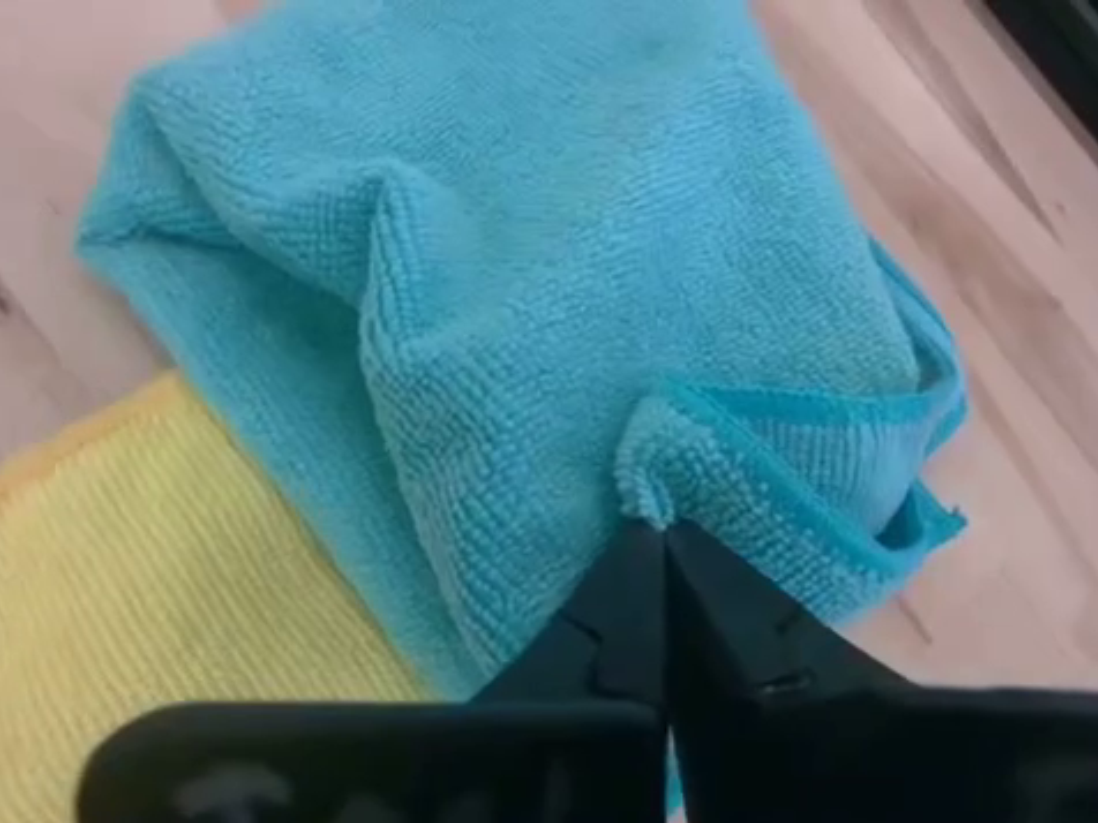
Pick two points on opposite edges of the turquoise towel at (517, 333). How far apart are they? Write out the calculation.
Actual size ≈ 12.4 cm
Edge pixels: (277, 483), (819, 145)
Apparent size = √((819 − 277)² + (483 − 145)²) = 639 px
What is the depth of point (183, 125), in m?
0.14
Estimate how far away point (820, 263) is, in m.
0.14
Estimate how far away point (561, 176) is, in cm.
13.9
